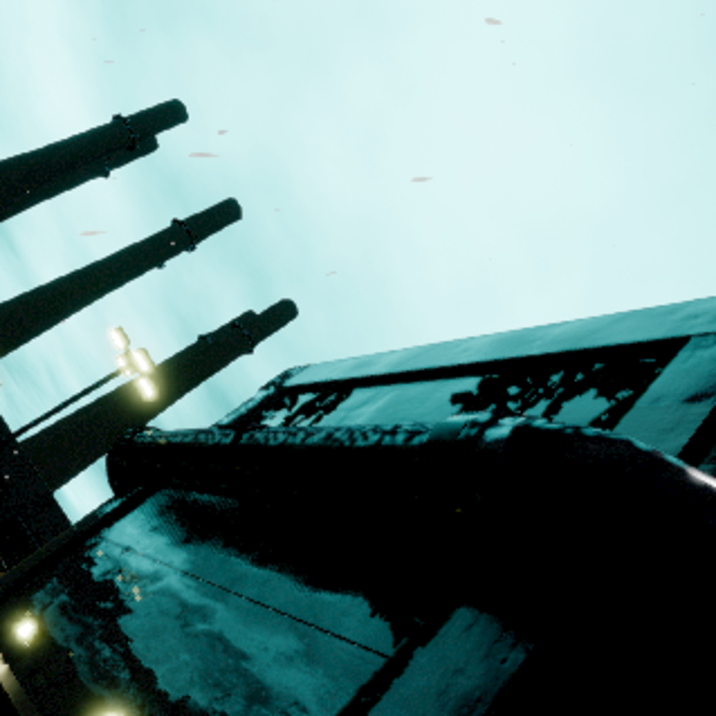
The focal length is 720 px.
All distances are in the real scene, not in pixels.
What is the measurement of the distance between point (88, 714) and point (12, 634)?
4263mm

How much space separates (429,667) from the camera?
5.59 metres

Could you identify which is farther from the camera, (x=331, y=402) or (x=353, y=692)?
(x=331, y=402)

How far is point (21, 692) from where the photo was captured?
9297 millimetres

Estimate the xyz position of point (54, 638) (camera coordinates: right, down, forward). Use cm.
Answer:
(-430, 397, 1035)

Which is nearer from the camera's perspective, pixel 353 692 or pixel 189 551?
pixel 353 692

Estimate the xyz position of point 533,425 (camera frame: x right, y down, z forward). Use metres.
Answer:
(1.43, 0.54, 5.93)

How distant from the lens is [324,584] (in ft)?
26.1

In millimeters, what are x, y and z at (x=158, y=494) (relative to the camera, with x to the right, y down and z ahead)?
(-3978, 2712, 14424)

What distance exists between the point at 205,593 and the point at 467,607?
4387 millimetres

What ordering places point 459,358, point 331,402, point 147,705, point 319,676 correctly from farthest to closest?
point 331,402 → point 459,358 → point 147,705 → point 319,676

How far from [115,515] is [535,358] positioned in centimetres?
863

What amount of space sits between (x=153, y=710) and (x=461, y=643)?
11.8 ft

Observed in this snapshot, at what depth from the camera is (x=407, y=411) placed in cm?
1159

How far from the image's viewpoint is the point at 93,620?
10.3 meters

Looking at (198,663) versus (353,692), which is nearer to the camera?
(353,692)

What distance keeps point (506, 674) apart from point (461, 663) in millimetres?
421

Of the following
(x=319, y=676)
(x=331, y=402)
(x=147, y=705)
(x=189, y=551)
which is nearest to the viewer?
(x=319, y=676)

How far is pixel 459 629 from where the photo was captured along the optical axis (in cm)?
582

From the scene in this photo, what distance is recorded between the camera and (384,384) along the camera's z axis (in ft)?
44.2

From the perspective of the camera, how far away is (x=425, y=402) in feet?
37.9

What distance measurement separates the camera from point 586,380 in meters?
9.15

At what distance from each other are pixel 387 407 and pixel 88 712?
247 inches
